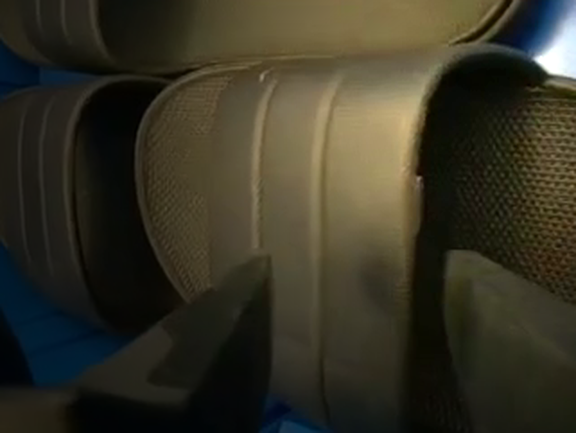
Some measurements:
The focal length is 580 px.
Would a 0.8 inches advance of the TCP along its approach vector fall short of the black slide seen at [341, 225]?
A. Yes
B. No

B

